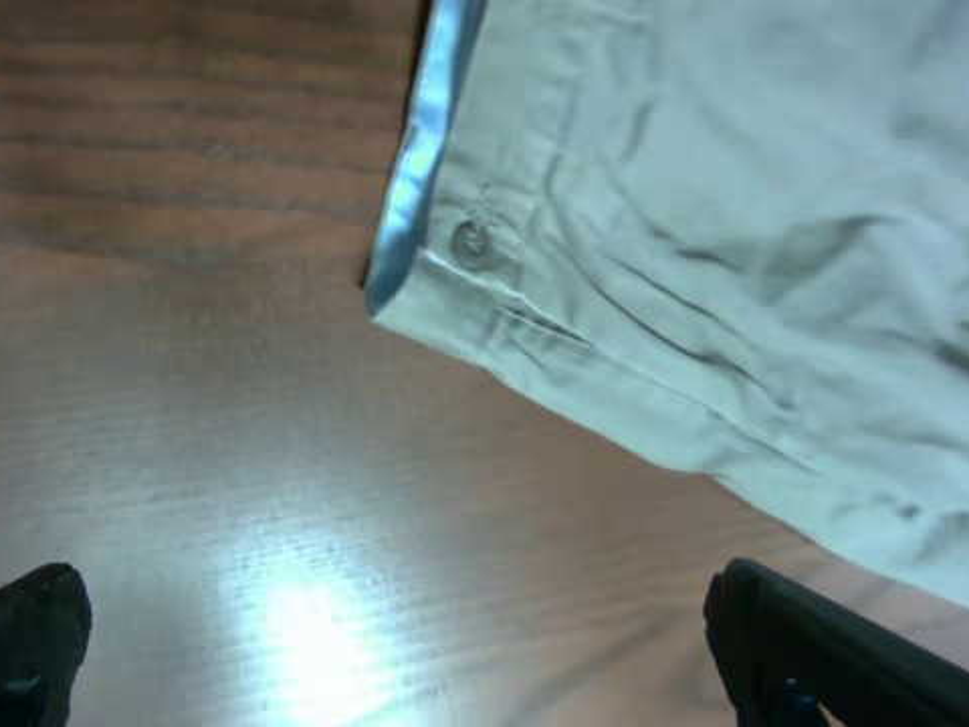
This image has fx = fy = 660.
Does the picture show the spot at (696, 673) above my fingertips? no
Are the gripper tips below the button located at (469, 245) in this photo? yes
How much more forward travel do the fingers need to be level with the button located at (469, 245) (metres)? 0.165 m
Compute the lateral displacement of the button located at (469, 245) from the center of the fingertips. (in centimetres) 2.6 cm to the right
